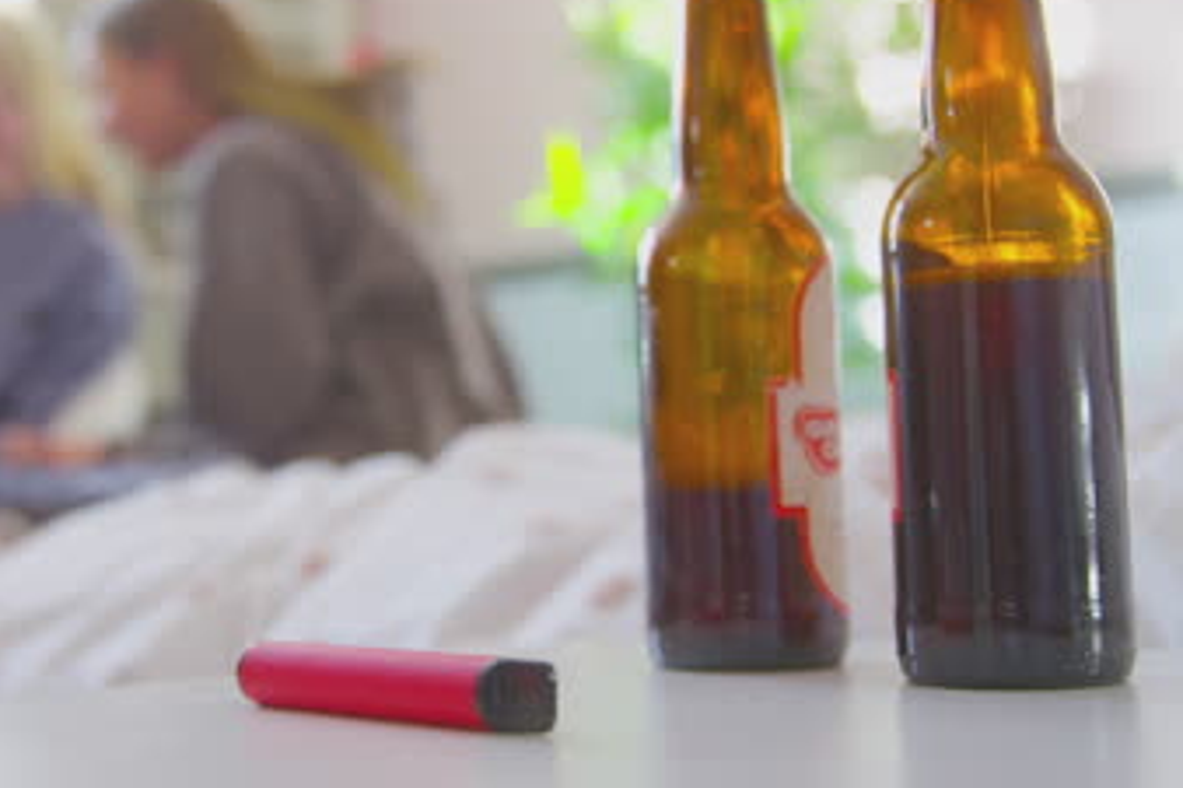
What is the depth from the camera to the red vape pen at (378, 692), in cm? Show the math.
Edges: (235, 672), (558, 699)
Physical size across the view ≈ 8.1 cm
Size in pixels = √((558 − 235)² + (699 − 672)²) = 324 px
Focal length ≈ 1920 px
Distance = focal length × physical size ÷ size in pixels = 1920 × 8.1 ÷ 324 = 48.0 cm
